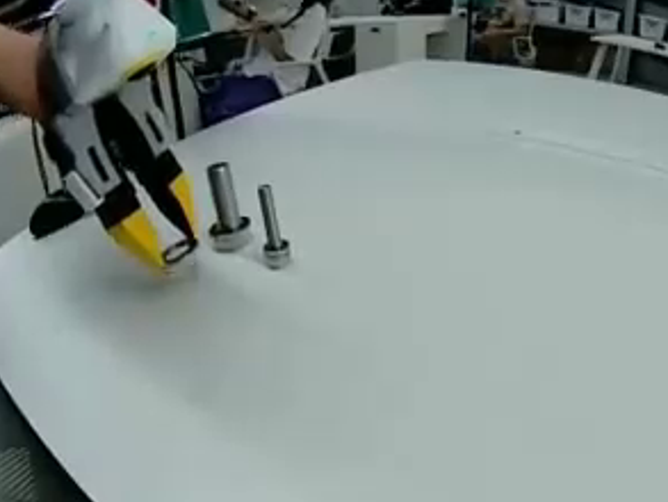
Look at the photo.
- Based on this photo, what's the distance between the spot at [286, 78] and the spot at [427, 311]?
Options: 2460 mm | 4427 mm | 759 mm | 1367 mm
- 2460 mm
- Of the two, the spot at [286, 78] and the spot at [427, 311], which one is farther back?
Options: the spot at [427, 311] | the spot at [286, 78]
- the spot at [286, 78]
- Report the point-to-point distance between the spot at [304, 452] and the spot at [634, 60].
Options: 7267 mm | 4736 mm
- 4736 mm
- Compute the depth of the spot at [634, 60] in camera coordinates.
Options: 3592 mm | 1735 mm | 7436 mm
- 3592 mm
- What's the z-distance of the spot at [400, 33] from the camera?
Options: 1627 mm | 2386 mm | 3500 mm | 5133 mm
- 3500 mm
- the depth at the spot at [552, 384]?
Options: 357 mm | 216 mm | 79 mm | 130 mm
- 216 mm
- What's the range from the camera to the spot at [304, 452]?
Options: 350 mm | 206 mm
- 206 mm
